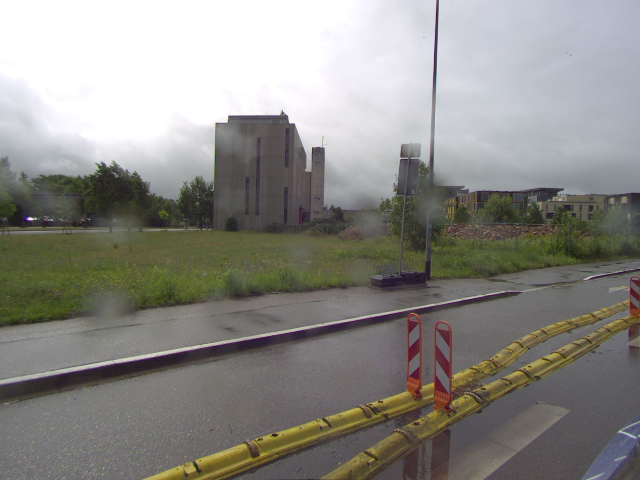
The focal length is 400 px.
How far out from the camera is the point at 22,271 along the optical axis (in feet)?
36.1

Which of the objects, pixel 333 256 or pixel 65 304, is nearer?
pixel 65 304

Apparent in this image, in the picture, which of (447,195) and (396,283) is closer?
(396,283)

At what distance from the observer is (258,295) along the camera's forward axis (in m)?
8.05

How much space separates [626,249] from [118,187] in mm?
59467

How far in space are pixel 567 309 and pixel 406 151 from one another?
192 inches

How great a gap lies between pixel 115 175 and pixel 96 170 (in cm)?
307

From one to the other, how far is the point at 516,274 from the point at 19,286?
572 inches

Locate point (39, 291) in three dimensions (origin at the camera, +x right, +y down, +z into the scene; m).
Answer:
(-4.75, 0.83, 6.63)

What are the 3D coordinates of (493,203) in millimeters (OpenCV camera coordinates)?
(33454, -6815, 77393)

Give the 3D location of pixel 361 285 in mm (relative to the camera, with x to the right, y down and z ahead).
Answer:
(1017, 1091, 9852)

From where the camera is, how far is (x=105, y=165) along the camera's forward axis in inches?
2324

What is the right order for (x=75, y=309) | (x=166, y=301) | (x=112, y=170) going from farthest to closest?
(x=112, y=170) → (x=166, y=301) → (x=75, y=309)

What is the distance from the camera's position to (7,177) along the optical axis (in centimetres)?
6958

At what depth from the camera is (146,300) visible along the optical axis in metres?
6.82

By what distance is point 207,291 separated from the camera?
766 centimetres

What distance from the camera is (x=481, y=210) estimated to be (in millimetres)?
79942

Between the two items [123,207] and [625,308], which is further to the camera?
[123,207]

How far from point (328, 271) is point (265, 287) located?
10.5 feet

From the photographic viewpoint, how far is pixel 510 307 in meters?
8.11

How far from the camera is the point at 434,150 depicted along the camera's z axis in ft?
37.8

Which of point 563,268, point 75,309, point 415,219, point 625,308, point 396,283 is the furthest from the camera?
point 415,219

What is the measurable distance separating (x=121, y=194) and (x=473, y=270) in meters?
56.4
